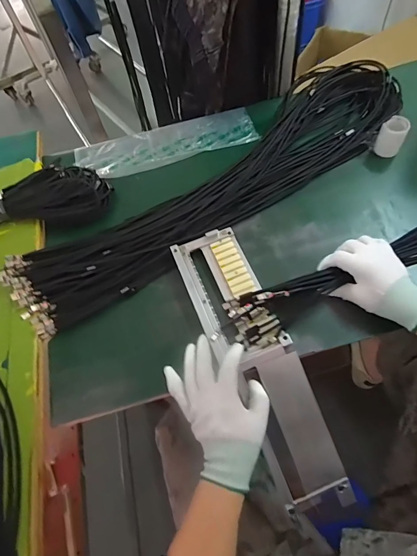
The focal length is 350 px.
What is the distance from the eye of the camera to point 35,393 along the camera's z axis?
0.445 metres

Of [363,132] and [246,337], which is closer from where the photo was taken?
[246,337]

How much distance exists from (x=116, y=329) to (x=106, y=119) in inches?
55.87

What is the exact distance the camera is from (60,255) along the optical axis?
544 millimetres

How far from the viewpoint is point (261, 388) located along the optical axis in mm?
436

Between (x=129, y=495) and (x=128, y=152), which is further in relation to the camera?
(x=129, y=495)

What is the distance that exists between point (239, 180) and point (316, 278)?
216 mm

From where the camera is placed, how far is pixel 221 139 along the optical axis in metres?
0.639

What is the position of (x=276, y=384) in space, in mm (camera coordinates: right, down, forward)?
(88, 137, 445)

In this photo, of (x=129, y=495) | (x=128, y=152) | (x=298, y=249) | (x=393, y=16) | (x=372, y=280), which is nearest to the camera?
(x=372, y=280)

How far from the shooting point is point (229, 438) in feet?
1.288

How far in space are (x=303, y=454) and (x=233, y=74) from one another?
0.643m

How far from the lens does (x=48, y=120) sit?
193.9cm

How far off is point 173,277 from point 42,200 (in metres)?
0.260

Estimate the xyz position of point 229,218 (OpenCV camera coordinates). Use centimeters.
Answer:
(3.3, -9.4, 54.9)

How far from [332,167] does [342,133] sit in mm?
66

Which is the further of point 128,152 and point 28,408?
point 128,152

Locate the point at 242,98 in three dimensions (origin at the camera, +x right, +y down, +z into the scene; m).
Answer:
(0.067, -0.356, 0.688)

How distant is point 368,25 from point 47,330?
2.091 metres

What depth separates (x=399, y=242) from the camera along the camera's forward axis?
513 mm

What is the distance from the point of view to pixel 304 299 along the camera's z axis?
0.485 metres

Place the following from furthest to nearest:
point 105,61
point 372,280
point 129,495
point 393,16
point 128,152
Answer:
1. point 105,61
2. point 393,16
3. point 129,495
4. point 128,152
5. point 372,280

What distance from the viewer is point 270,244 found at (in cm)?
53.9
